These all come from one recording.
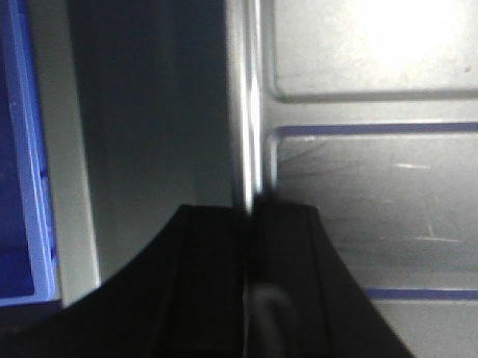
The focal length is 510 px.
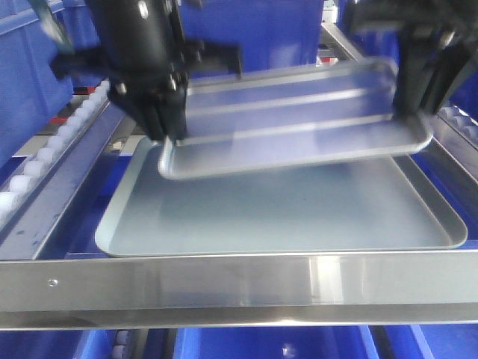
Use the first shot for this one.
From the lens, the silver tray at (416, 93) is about 11.0 centimeters away.
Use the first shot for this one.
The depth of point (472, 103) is 10.9 centimeters.
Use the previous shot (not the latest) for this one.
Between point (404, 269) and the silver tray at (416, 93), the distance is 4.3 centimeters.
